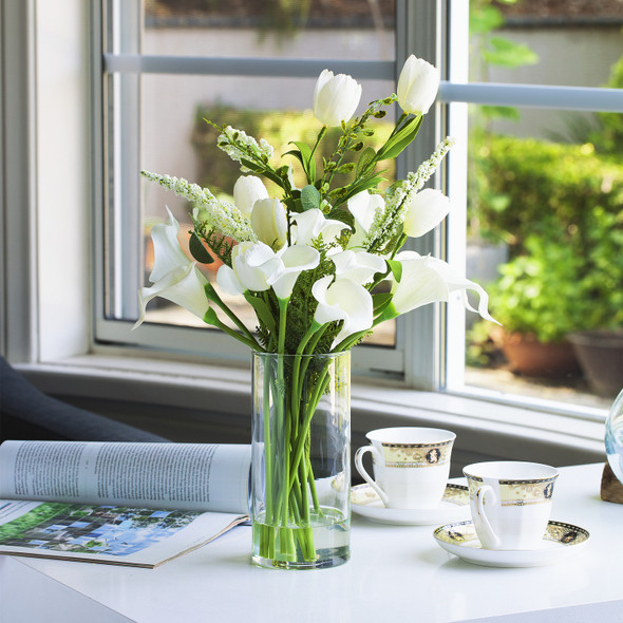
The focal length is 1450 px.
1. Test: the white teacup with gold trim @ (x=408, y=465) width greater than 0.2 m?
No
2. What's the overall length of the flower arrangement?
Roughly 0.52 m.
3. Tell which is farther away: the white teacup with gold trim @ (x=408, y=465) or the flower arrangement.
The white teacup with gold trim lies farther out.
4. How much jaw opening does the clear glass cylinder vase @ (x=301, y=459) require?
0.10 m wide.
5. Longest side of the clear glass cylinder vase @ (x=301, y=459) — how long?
0.21 m or so.
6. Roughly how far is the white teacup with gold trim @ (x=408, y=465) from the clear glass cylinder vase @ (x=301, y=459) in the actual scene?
My estimate is 0.18 m.
